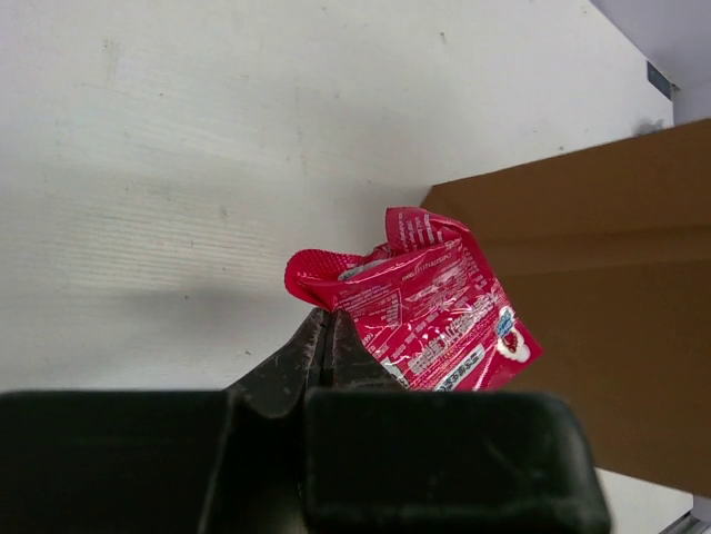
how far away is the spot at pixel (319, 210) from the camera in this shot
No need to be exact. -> Around 29 centimetres.
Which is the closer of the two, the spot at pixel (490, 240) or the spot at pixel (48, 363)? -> The spot at pixel (48, 363).
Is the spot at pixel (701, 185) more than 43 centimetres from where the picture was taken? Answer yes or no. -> No.
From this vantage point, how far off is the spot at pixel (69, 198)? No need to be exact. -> Around 20 centimetres.
